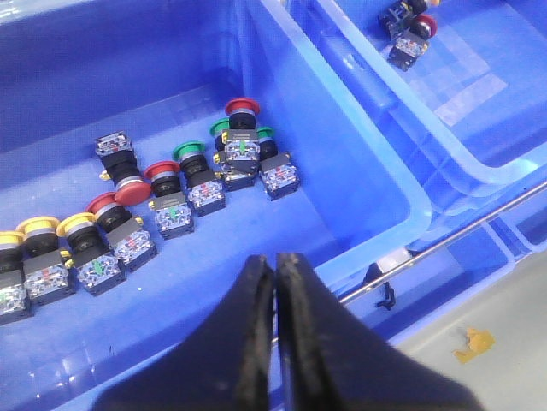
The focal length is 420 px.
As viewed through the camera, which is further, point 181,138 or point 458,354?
point 458,354

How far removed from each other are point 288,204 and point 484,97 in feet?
1.076

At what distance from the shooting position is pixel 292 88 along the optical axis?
0.399m

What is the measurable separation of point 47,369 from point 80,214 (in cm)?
13.9

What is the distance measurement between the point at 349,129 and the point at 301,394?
0.278 m

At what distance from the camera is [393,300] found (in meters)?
0.976

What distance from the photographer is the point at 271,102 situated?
456 mm

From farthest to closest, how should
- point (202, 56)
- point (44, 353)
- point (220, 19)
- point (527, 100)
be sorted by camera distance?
1. point (527, 100)
2. point (202, 56)
3. point (220, 19)
4. point (44, 353)

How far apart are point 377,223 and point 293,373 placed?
27.9 cm

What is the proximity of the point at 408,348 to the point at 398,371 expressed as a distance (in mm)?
1257

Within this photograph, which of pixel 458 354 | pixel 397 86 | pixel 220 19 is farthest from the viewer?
pixel 458 354

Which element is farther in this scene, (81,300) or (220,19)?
(220,19)

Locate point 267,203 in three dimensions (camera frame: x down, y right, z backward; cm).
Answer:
(1.9, -0.8, -46.4)

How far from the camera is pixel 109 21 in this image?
393 millimetres

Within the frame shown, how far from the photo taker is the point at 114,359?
38.1cm

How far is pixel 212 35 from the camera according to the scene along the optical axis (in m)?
0.473

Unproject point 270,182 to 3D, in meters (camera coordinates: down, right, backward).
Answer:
(-0.004, -0.004, -0.448)

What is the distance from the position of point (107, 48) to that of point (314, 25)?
20.6 cm

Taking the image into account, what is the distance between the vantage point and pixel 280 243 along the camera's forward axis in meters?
0.445

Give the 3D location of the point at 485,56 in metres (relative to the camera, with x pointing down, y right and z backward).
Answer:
(-0.188, 0.307, -0.614)

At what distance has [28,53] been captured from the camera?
0.378 meters

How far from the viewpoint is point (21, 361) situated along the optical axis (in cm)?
37.2
